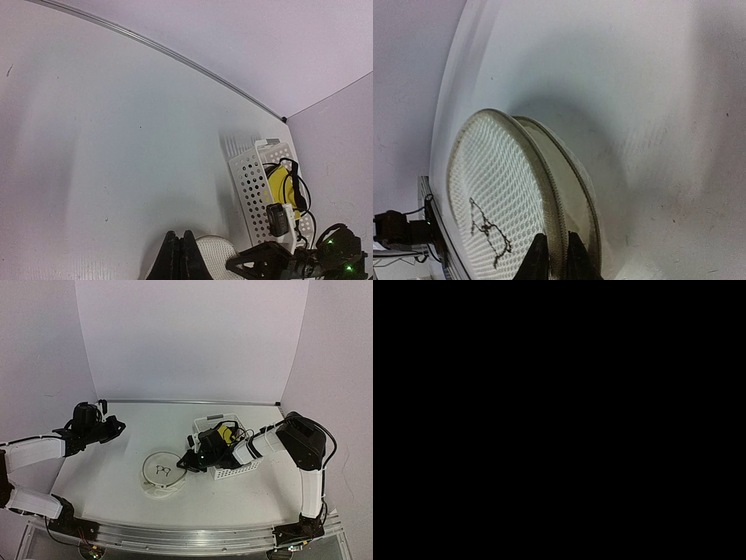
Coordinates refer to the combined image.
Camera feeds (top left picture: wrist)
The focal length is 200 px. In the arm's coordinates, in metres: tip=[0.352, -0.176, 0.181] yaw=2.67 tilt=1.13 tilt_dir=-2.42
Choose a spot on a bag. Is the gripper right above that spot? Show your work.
Bag: at (213, 253)
Spot straight below the gripper: (93, 237)
Gap right in the image ~ 0.171 m
Gap up in the image ~ -0.015 m
Image right, in the arm's axes = (cos(yaw), sin(yaw)) = (cos(2.67), sin(2.67)) = (-0.891, 0.454)
Image up, in the arm's axes = (-sin(yaw), cos(yaw)) = (-0.454, -0.891)
Move = gap right * image right + gap up * image up = 0.171 * (-0.891, 0.454) + (-0.015) * (-0.454, -0.891) = (-0.146, 0.091) m
New position = tip + move = (0.352, -0.176) + (-0.146, 0.091) = (0.206, -0.085) m
Distance to move = sqrt((-0.146)**2 + 0.091**2) = 0.172 m
Lined up (within 0.02 m)? 0.172 >= 0.02, so no
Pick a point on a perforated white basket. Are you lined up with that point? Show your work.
Perforated white basket: at (251, 192)
Spot straight below the gripper: (93, 237)
Gap right in the image ~ 0.276 m
Gap up in the image ~ 0.098 m
Image right, in the arm's axes = (cos(yaw), sin(yaw)) = (cos(2.67), sin(2.67)) = (-0.891, 0.454)
Image up, in the arm's axes = (-sin(yaw), cos(yaw)) = (-0.454, -0.891)
Move = gap right * image right + gap up * image up = 0.276 * (-0.891, 0.454) + 0.098 * (-0.454, -0.891) = (-0.290, 0.038) m
New position = tip + move = (0.352, -0.176) + (-0.290, 0.038) = (0.062, -0.138) m
Distance to move = sqrt((-0.290)**2 + 0.038**2) = 0.292 m
Lined up (within 0.02 m)? 0.292 >= 0.02, so no
